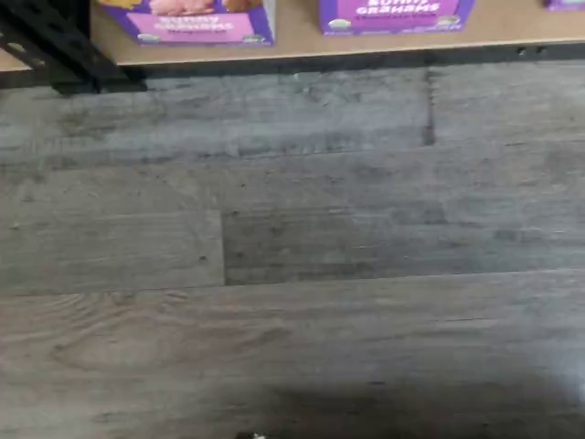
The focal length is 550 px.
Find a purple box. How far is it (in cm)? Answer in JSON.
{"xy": [344, 17], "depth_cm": 51.0}
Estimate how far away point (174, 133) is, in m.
0.628
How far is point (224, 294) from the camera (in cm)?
60.8
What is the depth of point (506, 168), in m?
0.597
